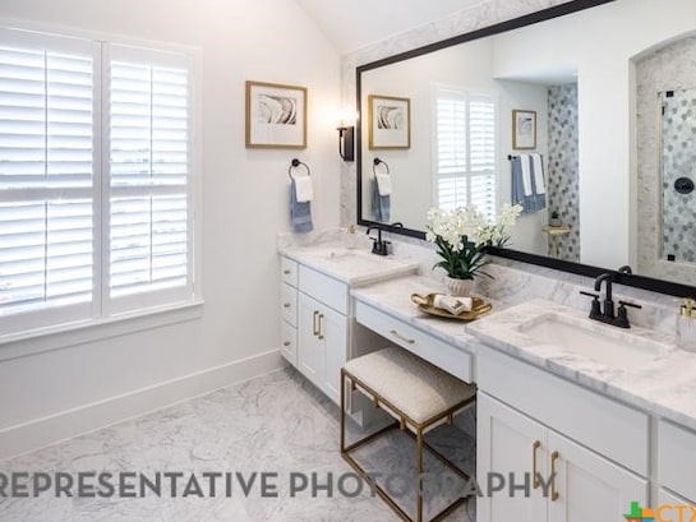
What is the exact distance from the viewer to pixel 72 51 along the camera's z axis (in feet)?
7.52

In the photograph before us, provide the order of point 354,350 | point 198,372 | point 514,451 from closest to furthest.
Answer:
point 514,451 → point 354,350 → point 198,372

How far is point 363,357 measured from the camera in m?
2.24

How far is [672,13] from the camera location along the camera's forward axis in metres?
1.43

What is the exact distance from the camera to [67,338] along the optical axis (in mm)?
2462

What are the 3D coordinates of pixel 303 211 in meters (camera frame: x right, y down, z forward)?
(-0.30, -0.34, 3.12)

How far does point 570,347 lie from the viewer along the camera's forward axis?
5.47ft

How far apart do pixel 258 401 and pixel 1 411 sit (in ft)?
4.20

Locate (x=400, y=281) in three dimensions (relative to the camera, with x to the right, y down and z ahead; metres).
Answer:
(0.30, 0.11, 2.53)

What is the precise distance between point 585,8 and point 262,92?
6.32ft

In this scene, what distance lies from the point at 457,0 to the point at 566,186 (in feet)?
3.67

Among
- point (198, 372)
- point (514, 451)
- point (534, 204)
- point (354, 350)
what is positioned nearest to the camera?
point (514, 451)

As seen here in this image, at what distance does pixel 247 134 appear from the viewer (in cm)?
290

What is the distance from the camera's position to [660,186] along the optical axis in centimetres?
152

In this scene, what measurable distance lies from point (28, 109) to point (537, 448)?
2.61m

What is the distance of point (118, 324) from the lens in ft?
8.54

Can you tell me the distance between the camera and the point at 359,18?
2.77 m

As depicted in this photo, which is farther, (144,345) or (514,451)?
(144,345)

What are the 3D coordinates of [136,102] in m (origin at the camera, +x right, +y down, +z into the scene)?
(-1.14, -0.86, 2.48)

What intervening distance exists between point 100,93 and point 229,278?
1.26m

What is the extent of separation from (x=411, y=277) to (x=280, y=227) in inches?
40.8

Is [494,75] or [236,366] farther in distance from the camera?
[236,366]

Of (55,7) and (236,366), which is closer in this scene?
(55,7)
